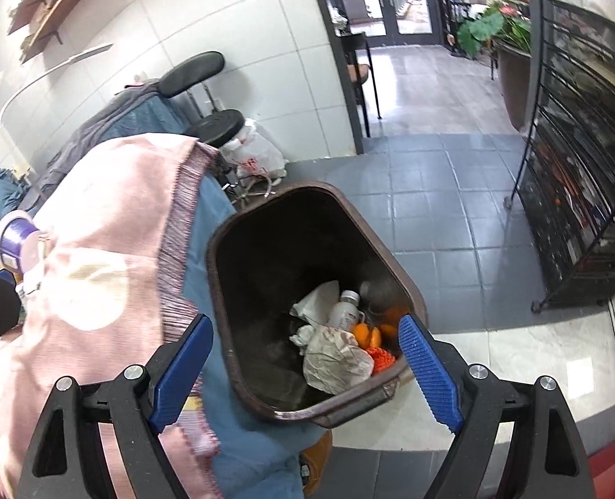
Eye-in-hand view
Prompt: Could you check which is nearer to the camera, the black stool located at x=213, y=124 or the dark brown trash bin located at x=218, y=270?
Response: the dark brown trash bin

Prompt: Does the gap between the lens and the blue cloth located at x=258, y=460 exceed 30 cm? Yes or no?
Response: no

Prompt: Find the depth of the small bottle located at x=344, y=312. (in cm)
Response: 51.7 cm

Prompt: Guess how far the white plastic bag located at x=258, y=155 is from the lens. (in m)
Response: 1.150 m

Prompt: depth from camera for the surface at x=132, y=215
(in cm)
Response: 21.0 cm

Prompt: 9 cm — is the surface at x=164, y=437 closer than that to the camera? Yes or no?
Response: no

